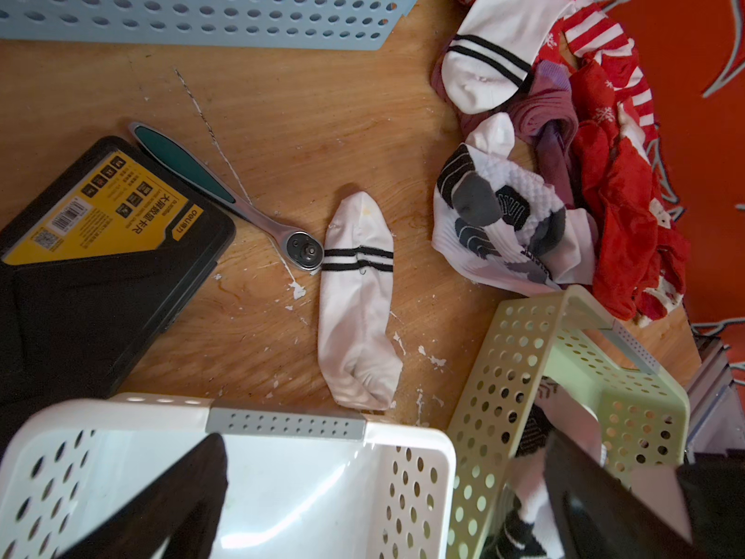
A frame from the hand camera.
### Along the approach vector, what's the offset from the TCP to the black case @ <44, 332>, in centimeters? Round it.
7 centimeters or so.

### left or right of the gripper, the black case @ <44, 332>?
It's left for the black case @ <44, 332>.

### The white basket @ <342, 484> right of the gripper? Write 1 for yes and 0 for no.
0

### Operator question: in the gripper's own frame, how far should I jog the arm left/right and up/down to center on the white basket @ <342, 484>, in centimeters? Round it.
Move the gripper 3 centimeters left and 16 centimeters down.

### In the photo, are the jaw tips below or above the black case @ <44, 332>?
The jaw tips appear below the black case @ <44, 332> in the photo.

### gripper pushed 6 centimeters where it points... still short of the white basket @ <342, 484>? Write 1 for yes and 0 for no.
1

